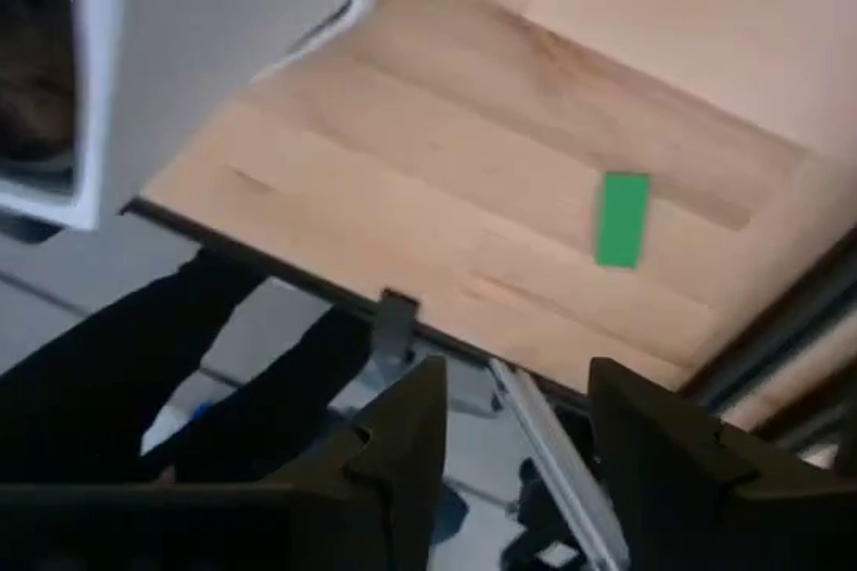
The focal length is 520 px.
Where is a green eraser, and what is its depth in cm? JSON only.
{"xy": [626, 187], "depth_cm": 23.1}
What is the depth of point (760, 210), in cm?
21.5
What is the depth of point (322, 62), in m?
0.234
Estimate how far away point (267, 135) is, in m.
0.268
